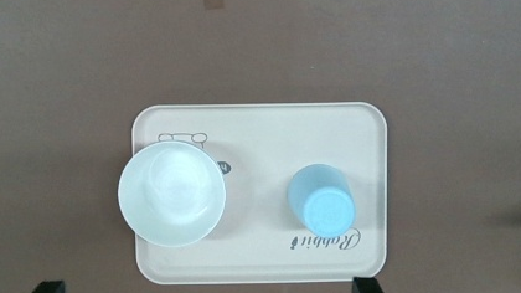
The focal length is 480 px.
Would nudging the light blue cup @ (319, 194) a little to the right in the camera's view make the gap between the light blue cup and the gripper larger or smaller?
larger
Answer false or true: in the wrist camera view, the gripper is to the left of the light blue cup.
true
